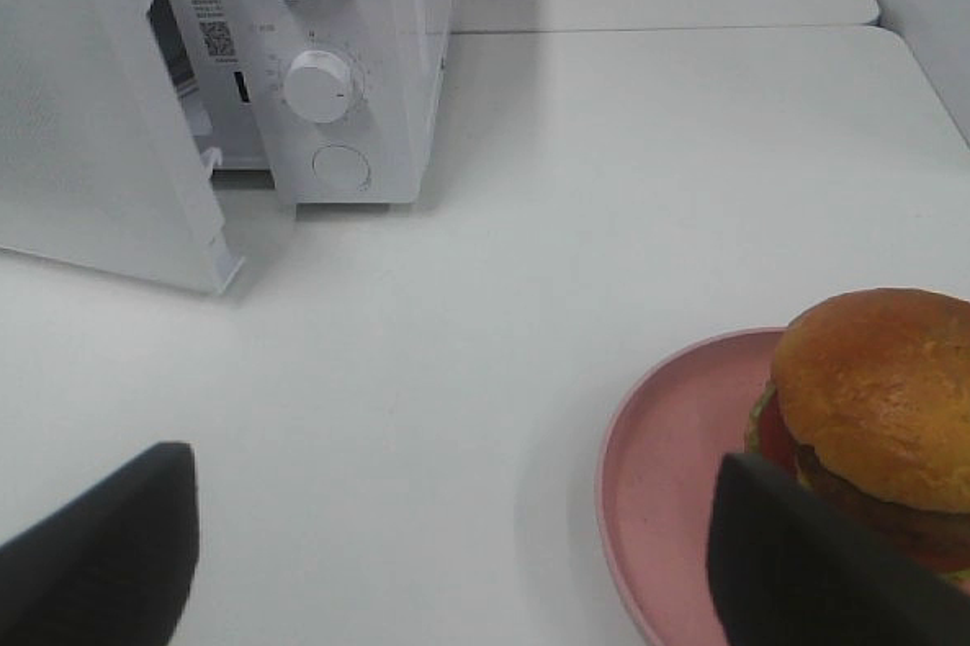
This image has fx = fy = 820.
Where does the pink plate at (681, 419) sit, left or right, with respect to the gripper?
The pink plate at (681, 419)? right.
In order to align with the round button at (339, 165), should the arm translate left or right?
I'm going with left.
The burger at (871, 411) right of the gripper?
yes
